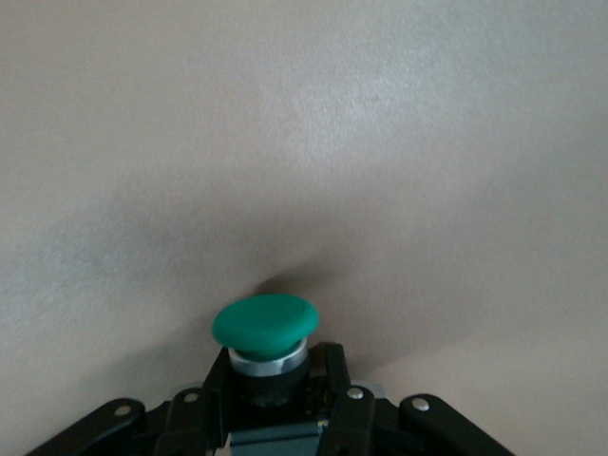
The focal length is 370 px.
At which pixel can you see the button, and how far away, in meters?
(266,325), 0.127 meters

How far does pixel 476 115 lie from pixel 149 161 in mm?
128

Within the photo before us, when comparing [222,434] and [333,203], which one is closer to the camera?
[222,434]

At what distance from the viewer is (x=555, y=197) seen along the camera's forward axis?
0.147 metres

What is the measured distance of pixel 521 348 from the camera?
158 millimetres

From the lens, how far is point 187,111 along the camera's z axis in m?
0.140

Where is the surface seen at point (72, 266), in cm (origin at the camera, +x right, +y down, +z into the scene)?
(-9.7, 1.5, 15.1)

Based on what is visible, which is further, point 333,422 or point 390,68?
point 390,68

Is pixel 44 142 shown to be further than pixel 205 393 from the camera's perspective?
Yes

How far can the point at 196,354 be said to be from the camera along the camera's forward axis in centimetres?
15.8

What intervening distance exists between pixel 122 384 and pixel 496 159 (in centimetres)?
18.4

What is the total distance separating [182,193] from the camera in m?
0.146

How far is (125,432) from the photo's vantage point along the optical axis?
10.2cm

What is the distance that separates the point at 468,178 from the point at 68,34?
6.37 inches

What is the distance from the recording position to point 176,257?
0.494 feet

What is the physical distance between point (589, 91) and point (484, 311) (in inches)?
3.73

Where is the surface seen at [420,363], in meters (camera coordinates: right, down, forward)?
(0.050, 0.058, 0.159)

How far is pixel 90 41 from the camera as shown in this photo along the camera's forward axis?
0.136 metres
